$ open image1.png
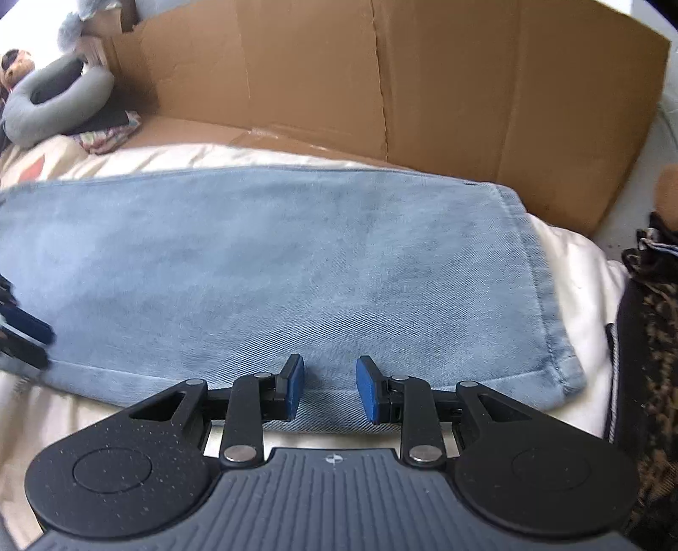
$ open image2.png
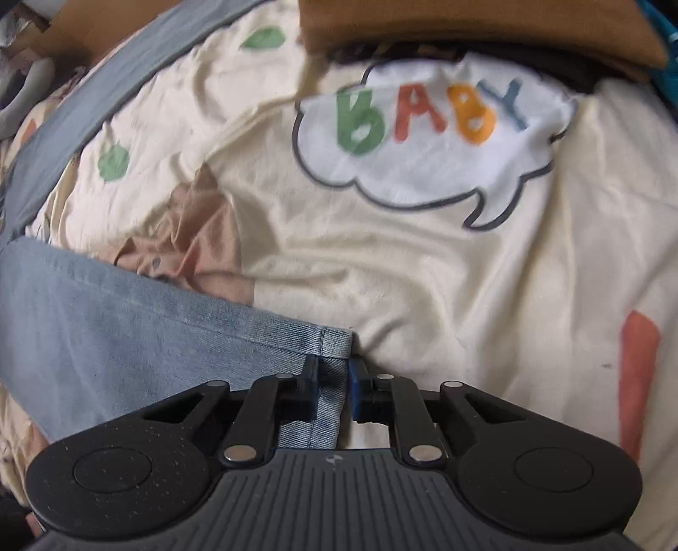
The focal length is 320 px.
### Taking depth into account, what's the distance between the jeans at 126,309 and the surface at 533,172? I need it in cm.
27.7cm

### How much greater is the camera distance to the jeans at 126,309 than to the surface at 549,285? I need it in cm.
7.0cm

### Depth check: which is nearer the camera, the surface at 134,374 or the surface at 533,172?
the surface at 533,172

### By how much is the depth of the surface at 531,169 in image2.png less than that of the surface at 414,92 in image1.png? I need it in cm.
9.7cm

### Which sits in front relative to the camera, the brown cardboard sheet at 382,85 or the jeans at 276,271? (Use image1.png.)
the jeans

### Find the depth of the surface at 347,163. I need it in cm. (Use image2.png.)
16.9cm

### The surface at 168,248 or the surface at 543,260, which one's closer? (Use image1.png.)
the surface at 543,260

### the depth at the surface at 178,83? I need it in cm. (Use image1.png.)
40.1cm

